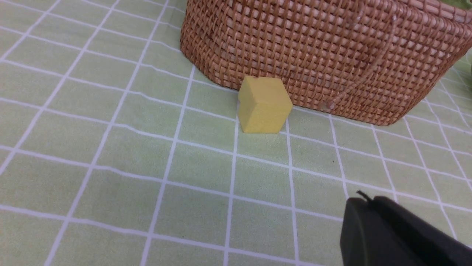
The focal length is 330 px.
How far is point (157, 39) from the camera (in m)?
0.327
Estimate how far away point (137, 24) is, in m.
0.334
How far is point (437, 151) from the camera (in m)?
0.363
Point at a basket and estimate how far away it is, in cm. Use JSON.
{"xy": [332, 55], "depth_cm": 27.7}
